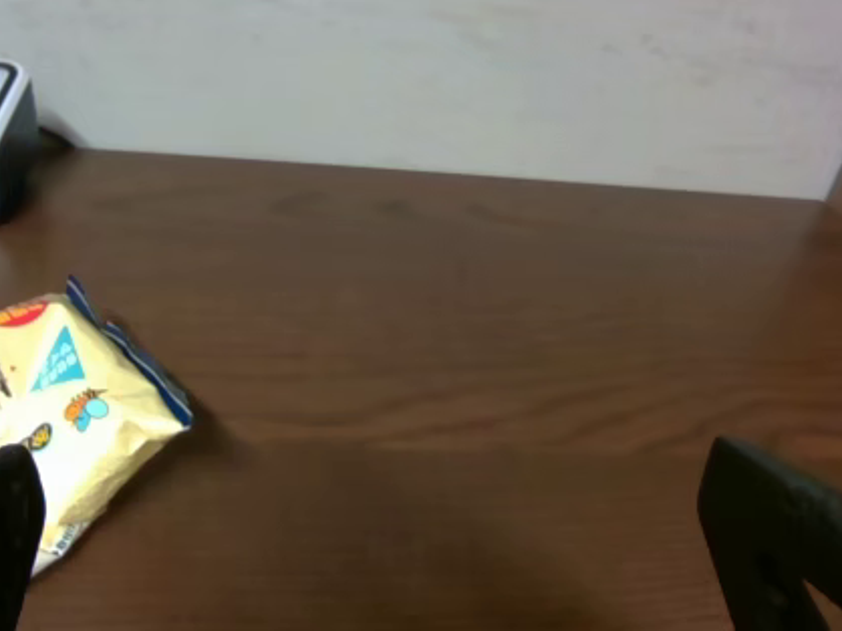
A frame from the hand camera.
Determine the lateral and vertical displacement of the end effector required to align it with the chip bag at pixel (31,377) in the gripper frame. Left: 135 millimetres; down: 82 millimetres.
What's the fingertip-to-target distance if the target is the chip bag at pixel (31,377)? 218 millimetres.
